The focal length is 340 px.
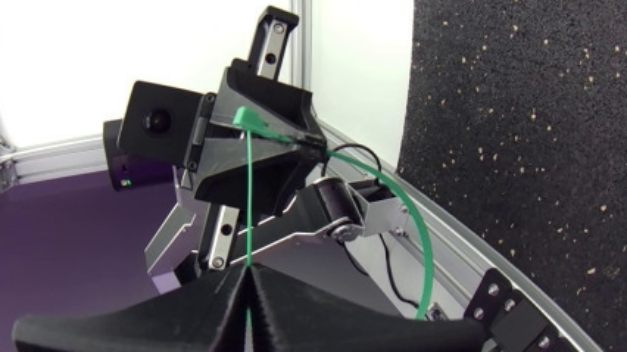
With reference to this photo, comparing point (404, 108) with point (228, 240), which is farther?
point (404, 108)

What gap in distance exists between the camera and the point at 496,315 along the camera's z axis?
0.997 ft

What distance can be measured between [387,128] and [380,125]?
0.067 ft

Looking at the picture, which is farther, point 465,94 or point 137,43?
point 137,43

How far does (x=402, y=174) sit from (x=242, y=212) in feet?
1.205

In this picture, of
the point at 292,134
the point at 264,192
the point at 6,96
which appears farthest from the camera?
the point at 6,96

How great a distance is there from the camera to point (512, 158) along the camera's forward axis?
1.041ft

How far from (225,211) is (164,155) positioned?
5.4cm

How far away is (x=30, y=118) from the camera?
0.534 meters

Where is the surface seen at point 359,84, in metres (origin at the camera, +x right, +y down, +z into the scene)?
(0.087, -0.164, 0.588)

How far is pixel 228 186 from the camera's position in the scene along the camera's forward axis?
0.159 m

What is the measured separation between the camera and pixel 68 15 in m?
0.496

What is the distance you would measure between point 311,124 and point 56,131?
703 millimetres

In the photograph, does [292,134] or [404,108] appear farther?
[404,108]

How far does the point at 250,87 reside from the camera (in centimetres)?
16.6

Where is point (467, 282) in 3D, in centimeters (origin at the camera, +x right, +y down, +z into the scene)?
(19.4, 12.6, 36.9)

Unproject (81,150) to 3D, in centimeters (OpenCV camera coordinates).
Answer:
(-49.3, -5.7, 59.3)

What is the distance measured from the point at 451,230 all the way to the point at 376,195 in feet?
0.425

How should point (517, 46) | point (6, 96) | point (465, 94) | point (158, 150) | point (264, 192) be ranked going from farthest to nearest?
point (6, 96)
point (465, 94)
point (517, 46)
point (158, 150)
point (264, 192)

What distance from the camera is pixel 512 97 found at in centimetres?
30.4

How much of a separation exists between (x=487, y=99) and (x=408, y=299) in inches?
13.80

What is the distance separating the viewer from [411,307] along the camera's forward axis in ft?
1.717

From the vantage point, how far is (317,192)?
0.448 metres
